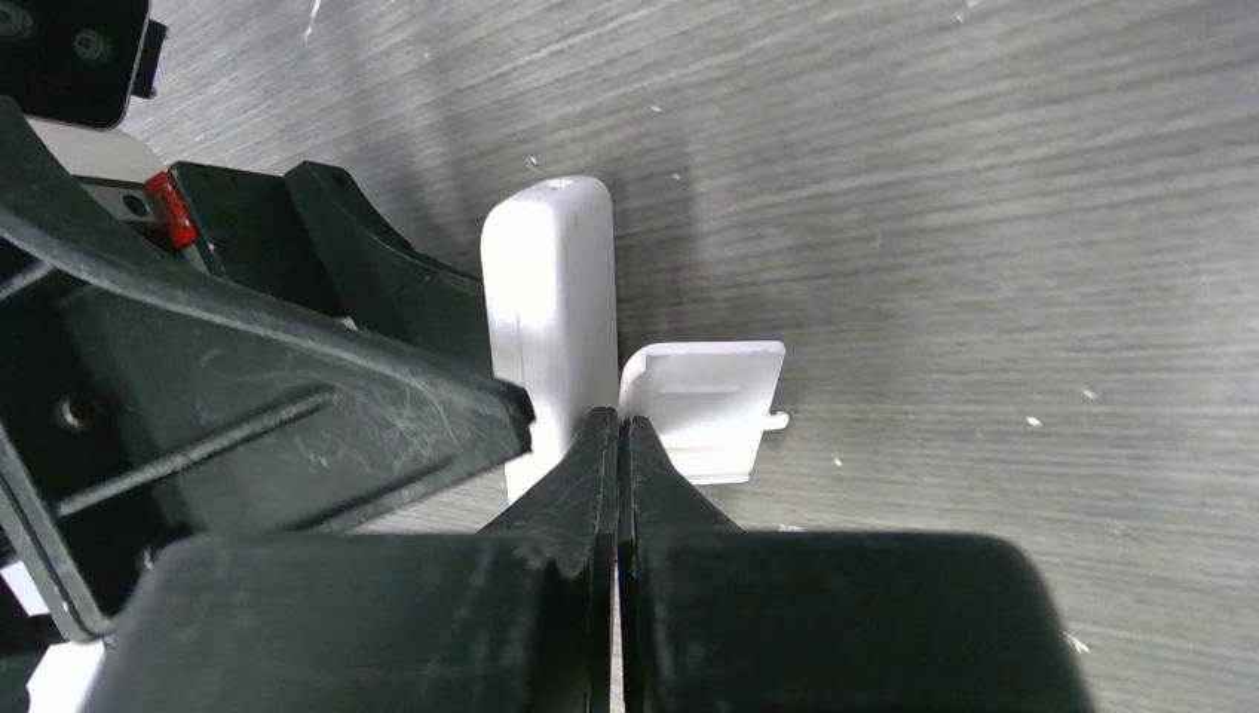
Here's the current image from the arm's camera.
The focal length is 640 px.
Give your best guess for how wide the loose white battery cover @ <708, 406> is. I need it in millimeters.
35 millimeters

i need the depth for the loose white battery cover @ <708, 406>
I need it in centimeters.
14.2 centimeters

